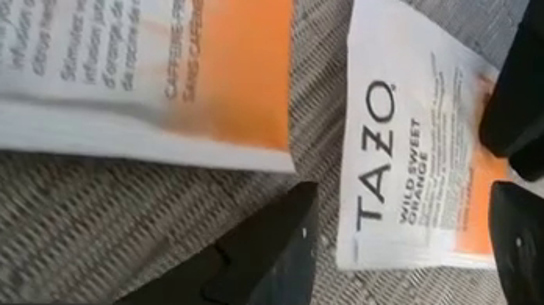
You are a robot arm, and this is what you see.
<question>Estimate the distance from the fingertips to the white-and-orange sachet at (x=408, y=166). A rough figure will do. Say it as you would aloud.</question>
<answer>three centimetres</answer>
